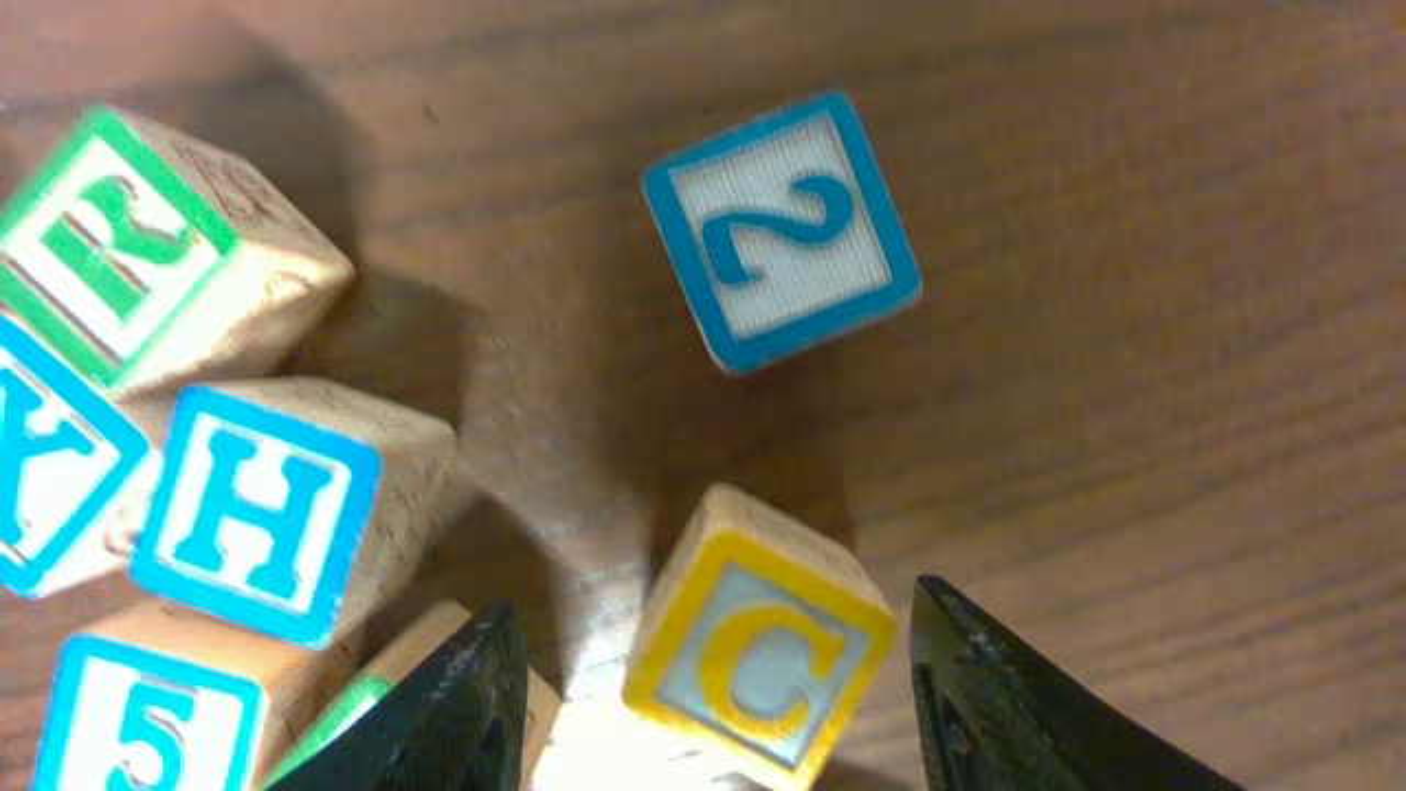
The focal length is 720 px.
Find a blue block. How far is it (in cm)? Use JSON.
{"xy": [770, 198], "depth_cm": 9.5}
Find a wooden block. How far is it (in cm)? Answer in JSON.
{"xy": [172, 275], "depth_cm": 9.8}
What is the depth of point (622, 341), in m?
0.13
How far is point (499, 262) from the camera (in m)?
0.13
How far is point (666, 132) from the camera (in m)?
0.12
